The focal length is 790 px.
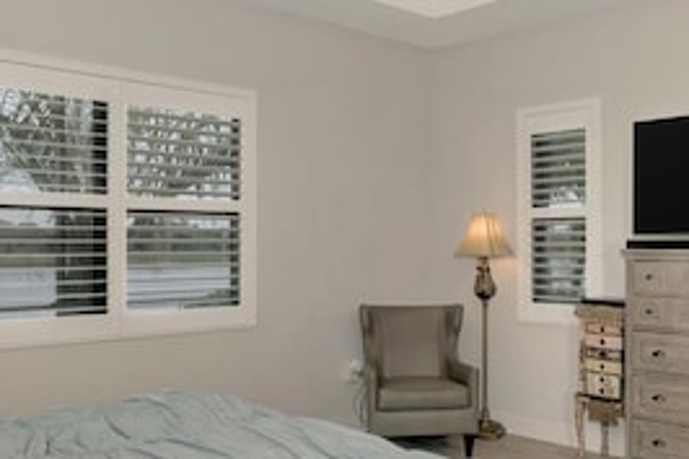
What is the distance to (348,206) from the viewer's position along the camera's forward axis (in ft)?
17.7

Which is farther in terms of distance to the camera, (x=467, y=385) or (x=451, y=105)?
(x=451, y=105)

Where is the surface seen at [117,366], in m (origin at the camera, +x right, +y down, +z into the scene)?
(-1.21, 0.75, 4.34)

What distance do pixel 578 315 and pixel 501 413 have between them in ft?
3.71

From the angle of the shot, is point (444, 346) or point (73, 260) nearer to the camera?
point (73, 260)

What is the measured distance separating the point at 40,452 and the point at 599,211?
144 inches

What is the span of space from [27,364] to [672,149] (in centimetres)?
369

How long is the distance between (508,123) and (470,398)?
1.94m

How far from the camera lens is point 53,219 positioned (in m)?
4.18

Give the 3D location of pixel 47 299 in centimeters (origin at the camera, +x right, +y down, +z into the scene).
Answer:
(-151, 36, 415)

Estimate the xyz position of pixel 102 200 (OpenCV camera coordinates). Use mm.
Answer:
(-1291, -150, 4336)

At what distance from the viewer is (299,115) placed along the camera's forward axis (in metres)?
5.15

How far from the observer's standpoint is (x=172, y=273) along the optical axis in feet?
15.1

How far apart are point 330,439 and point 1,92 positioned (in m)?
2.64

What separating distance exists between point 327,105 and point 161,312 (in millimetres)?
1770

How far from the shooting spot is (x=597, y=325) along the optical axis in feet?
15.2

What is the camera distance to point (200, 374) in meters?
4.64

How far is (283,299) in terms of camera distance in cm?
503

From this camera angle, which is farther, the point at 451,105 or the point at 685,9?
the point at 451,105

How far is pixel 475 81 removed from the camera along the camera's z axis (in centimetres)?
568

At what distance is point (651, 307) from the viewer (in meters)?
4.18
